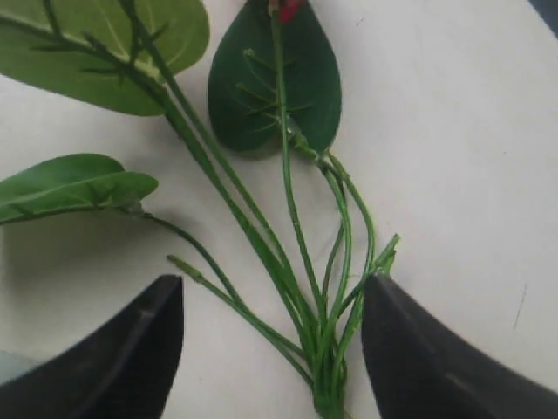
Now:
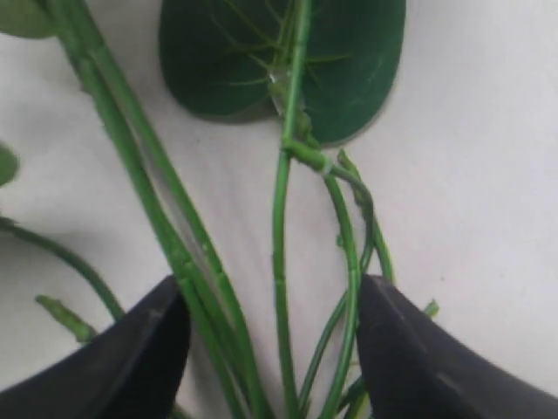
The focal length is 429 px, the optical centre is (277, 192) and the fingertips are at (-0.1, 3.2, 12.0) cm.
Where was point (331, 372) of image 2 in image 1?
[338, 280]
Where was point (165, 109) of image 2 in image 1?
[221, 148]
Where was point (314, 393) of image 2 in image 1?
[329, 292]
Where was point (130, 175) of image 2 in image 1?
[210, 180]
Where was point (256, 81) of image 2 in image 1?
[269, 126]
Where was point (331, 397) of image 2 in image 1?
[338, 297]
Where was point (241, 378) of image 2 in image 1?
[287, 287]
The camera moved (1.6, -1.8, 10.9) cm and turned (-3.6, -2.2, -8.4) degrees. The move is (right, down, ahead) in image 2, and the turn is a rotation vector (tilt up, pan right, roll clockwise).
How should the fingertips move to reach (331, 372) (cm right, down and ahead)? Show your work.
In image 1: (338, 280)
Lens distortion: small
Corrected for the turn = (338, 280) rotated by (3.6, 2.2, 8.4) degrees = (343, 262)
Disparity in y = 262 − 372 = -110 px
Pixels from centre = 262 − 192 = 70 px
Depth = (focal length × move down − pixels from centre × move ahead) ÷ disparity = (429 × (-1.8) − 70 × 10.9) ÷ (-110) = (-772.2 − 763) ÷ (-110) = -1535.2 ÷ (-110) = 14.0 cm
Right of the camera = (x − centre x) × depth ÷ focal length = (331 − 277) × 14.0 ÷ 429 = 1.8 cm
Down from the camera = (y − centre y) × depth ÷ focal length = (372 − 192) × 14.0 ÷ 429 = 5.9 cm
Offset = (right, down, depth) − fingertips = (1.8, 5.9, 14.0) − (-0.1, 3.2, 12.0) = (1.9, 2.7, 2.0) cm
Between the fingers? no
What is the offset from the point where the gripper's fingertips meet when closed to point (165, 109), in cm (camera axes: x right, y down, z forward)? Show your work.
In image 1: (221, 148)
Lens distortion: small
Corrected for the turn = (221, 148) rotated by (3.6, 2.2, 8.4) degrees = (246, 114)
Disparity in x = 246 − 165 = 81 px
Pixels from centre = 246 − 277 = -31 px
Depth = (focal length × move right − pixels from centre × move ahead) ÷ disparity = (429 × 1.6 − (-31) × 10.9) ÷ 81 = (686.4 − (-337.9)) ÷ 81 = 1024.3 ÷ 81 = 12.6 cm
Right of the camera = (x − centre x) × depth ÷ focal length = (165 − 277) × 12.6 ÷ 429 = -3.3 cm
Down from the camera = (y − centre y) × depth ÷ focal length = (109 − 192) × 12.6 ÷ 429 = -2.4 cm
Offset = (right, down, depth) − fingertips = (-3.3, -2.4, 12.6) − (-0.1, 3.2, 12.0) = (-3.2, -5.6, 0.6) cm
Between the fingers? no
